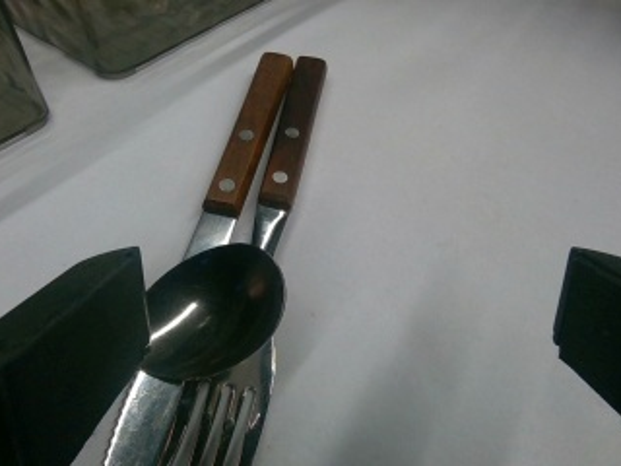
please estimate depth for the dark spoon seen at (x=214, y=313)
About 12.1 cm from the camera.
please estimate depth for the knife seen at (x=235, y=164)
About 16.1 cm from the camera.
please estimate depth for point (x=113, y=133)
About 17.8 cm from the camera.
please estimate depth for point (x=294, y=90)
About 19.4 cm from the camera.
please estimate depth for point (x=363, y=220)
About 16.7 cm from the camera.
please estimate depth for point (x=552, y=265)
About 16.5 cm from the camera.
